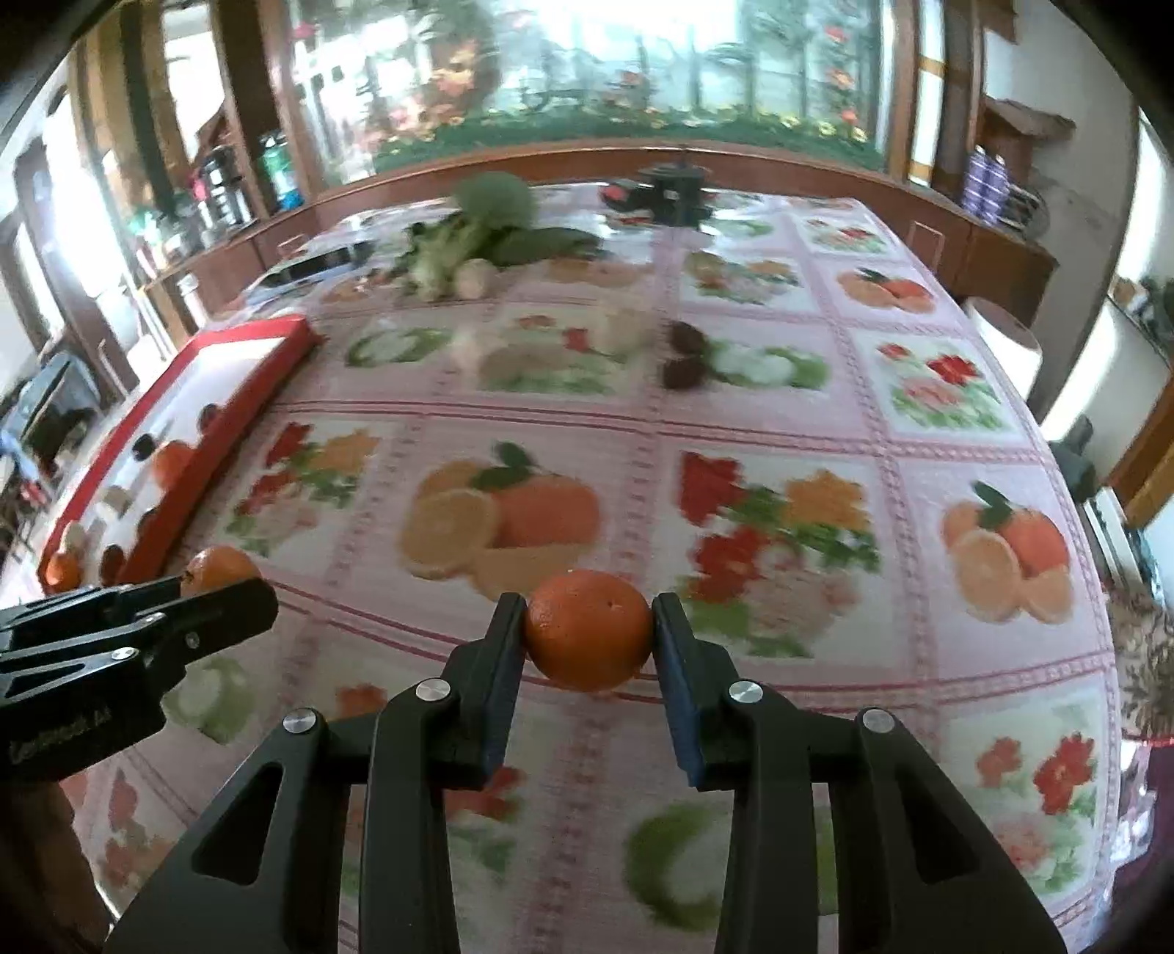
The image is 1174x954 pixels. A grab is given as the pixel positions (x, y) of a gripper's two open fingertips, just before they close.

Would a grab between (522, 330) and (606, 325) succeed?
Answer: No

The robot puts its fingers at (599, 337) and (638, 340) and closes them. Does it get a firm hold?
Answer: No

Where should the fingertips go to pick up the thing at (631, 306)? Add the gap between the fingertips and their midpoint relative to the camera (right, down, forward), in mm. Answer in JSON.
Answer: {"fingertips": [[575, 339], [663, 335]], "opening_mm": 53, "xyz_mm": [22, -90, 256]}

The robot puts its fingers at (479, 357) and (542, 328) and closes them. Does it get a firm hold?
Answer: No

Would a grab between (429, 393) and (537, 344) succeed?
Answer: Yes

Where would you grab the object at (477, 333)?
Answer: [[443, 384], [532, 350]]

